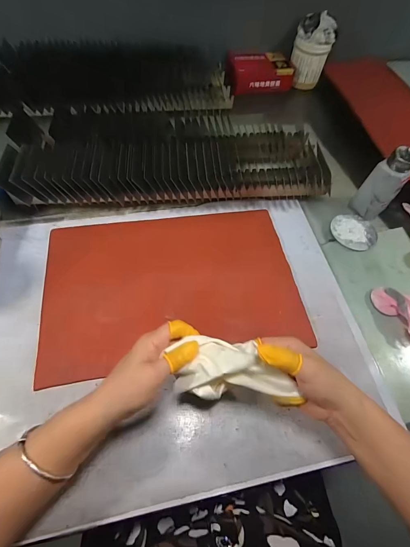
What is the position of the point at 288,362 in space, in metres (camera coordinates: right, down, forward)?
(0.076, 0.081, 0.256)

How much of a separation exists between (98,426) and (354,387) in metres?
0.24

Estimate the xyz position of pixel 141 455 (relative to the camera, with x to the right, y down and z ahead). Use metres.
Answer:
(-0.075, 0.215, 0.333)

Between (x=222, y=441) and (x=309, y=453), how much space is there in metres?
0.11

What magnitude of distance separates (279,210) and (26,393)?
503 millimetres

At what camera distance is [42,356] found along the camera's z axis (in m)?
0.38

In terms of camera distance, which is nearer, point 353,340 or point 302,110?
point 353,340

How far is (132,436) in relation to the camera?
342mm

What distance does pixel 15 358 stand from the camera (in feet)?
1.24

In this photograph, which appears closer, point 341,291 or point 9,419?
point 9,419

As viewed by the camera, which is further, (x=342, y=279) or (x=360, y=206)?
(x=360, y=206)

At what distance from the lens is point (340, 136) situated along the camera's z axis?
2.497 ft

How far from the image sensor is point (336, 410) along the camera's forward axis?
27.5cm

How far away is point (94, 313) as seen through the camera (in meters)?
0.42

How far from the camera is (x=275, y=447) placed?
0.35 meters

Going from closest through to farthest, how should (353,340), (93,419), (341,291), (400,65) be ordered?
(93,419), (353,340), (341,291), (400,65)

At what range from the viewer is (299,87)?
79.8cm

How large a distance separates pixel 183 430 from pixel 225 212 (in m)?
0.37

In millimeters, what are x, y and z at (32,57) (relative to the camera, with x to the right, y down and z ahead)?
(-395, -495, 645)

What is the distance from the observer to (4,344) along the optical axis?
388 millimetres

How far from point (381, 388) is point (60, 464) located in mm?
397

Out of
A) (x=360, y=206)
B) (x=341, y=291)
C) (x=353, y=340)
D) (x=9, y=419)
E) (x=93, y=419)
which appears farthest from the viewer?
(x=360, y=206)

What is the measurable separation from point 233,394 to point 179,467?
0.10 meters
